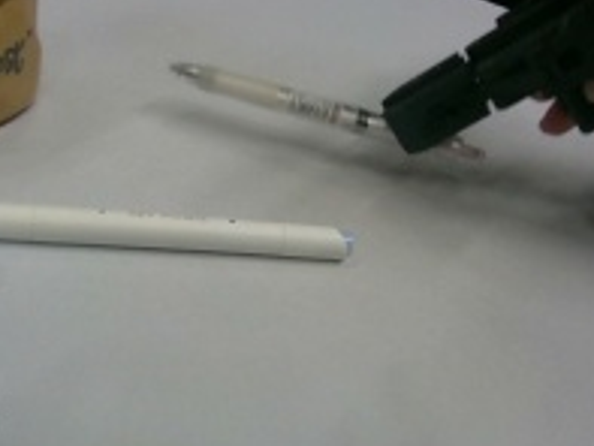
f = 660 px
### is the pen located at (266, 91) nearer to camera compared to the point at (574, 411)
no

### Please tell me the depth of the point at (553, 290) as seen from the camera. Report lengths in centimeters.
28.0 cm

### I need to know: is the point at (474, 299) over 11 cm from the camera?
yes

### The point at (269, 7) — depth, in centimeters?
46.6 cm

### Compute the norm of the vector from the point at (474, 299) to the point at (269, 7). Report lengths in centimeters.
28.7 cm

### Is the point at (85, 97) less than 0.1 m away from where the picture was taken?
no

